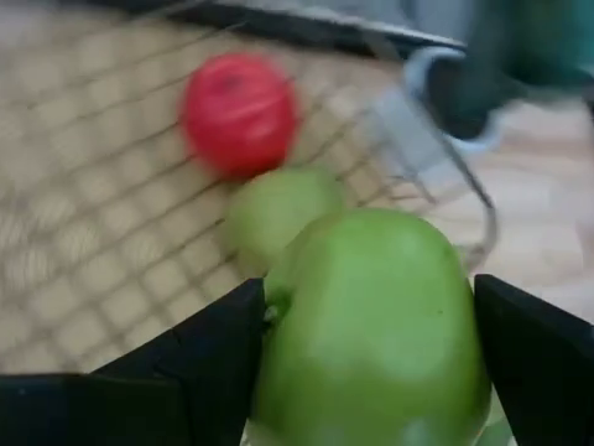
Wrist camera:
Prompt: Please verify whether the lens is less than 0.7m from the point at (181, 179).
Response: yes

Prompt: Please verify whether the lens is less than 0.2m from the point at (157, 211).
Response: no

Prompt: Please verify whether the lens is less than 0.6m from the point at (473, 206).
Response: yes

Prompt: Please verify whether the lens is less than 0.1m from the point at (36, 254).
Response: no

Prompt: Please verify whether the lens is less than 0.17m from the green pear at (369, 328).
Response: yes

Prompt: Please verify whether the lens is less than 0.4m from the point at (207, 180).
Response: yes

